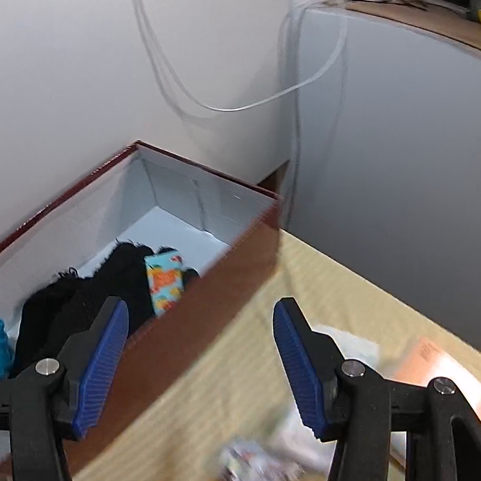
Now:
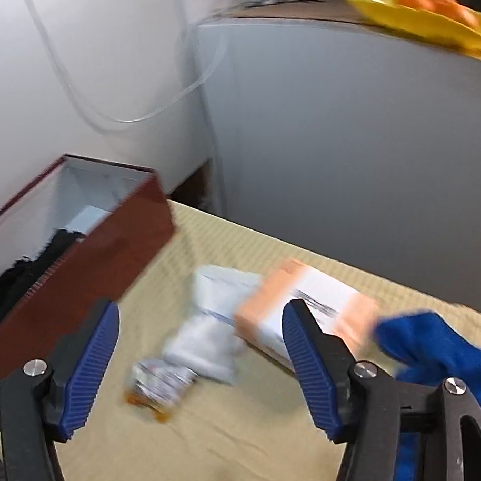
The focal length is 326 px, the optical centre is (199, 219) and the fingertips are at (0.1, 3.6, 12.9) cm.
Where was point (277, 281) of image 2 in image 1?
[413, 369]
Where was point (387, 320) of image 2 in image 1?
out of view
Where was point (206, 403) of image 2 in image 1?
out of view
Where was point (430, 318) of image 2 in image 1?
out of view
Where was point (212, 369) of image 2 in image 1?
[323, 464]
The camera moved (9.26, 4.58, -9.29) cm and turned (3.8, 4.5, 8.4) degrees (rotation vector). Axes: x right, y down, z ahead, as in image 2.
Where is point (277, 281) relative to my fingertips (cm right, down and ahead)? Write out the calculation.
Match in image 1: (413, 369)
Lens distortion: too large to triangulate
Estimated depth ≈ 28.4 cm
Right of the camera ≈ 7.0 cm
Down from the camera ≈ 5.6 cm
Offset = (right, down, depth) - fingertips = (7.0, 5.6, 28.4) - (0.1, 3.6, 12.9) = (6.9, 2.0, 15.5) cm
Between the fingers? no
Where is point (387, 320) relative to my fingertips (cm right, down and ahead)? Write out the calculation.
Match in image 1: out of view, so can't triangulate
Estimated depth ≈ 26.4 cm
Right of the camera ≈ 18.0 cm
Down from the camera ≈ 9.7 cm
Offset = (right, down, depth) - fingertips = (18.0, 9.7, 26.4) - (0.1, 3.6, 12.9) = (17.9, 6.1, 13.5) cm
Between the fingers? no
